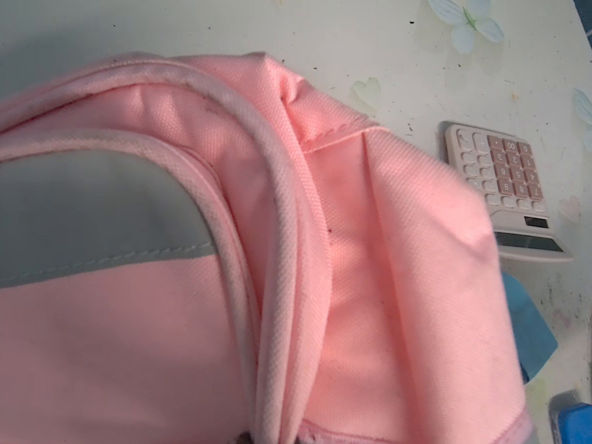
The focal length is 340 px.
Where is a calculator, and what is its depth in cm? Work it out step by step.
Location: (492, 158)
Opposite edges: (479, 128), (530, 260)
Size in pixels = sqrt((530 - 479)**2 + (260 - 128)**2) = 142 px
True size ~ 14.8 cm
Distance from the camera = focal length * true size / size in pixels = 340 * 14.8 / 142 = 35.4 cm
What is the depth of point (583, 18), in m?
0.538
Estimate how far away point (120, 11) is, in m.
0.301
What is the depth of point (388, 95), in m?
0.370
